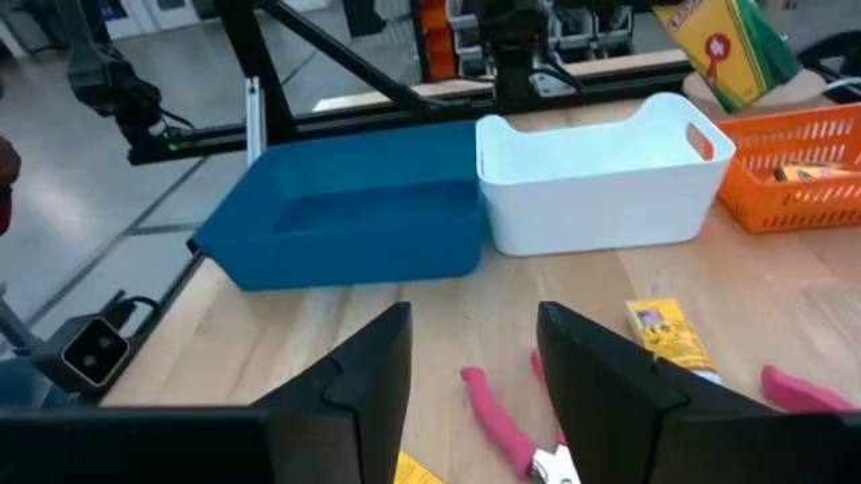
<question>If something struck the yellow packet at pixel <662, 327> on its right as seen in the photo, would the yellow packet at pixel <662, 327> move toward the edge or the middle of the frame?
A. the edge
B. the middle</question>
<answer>B</answer>
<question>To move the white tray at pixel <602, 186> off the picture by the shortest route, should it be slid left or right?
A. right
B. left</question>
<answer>A</answer>
